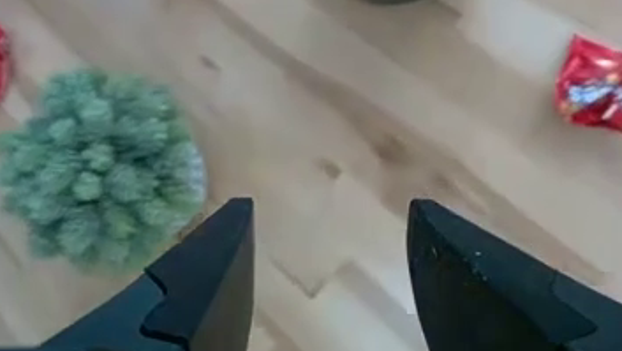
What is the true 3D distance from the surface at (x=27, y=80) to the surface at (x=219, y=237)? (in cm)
55.6 cm
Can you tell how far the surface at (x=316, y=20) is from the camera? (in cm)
45.6 cm
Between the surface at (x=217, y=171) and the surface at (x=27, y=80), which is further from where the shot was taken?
the surface at (x=27, y=80)
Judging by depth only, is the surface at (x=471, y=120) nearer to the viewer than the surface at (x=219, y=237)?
no
